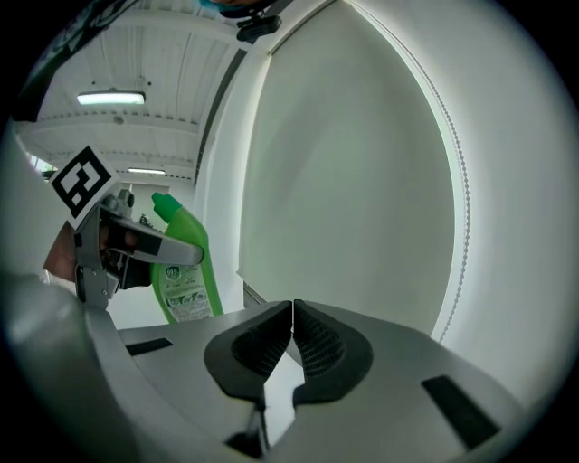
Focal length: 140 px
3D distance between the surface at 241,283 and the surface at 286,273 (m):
0.520
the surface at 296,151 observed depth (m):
0.374
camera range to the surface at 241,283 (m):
0.781
